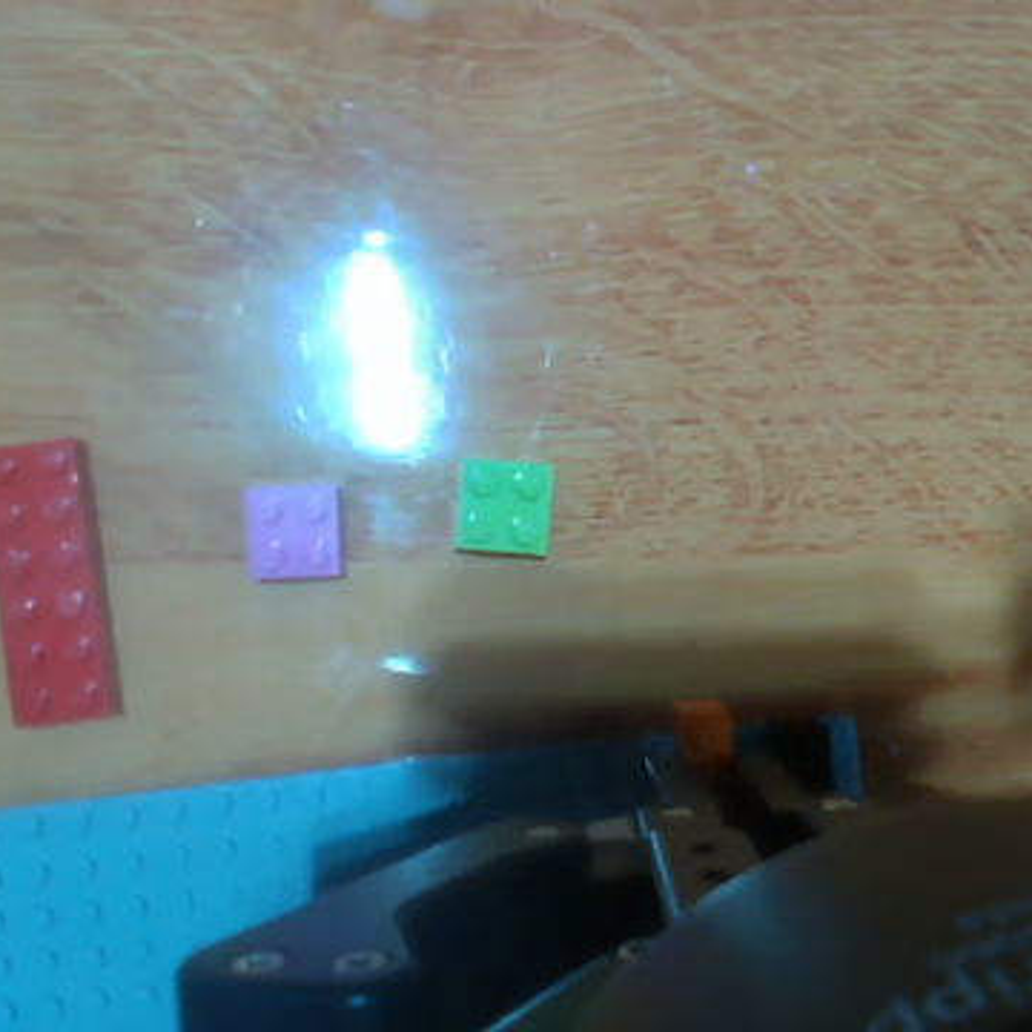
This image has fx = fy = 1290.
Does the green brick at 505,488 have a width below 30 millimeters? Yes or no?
yes
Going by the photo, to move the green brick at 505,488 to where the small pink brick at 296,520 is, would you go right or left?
left
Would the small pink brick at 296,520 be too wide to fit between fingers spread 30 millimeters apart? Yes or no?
no
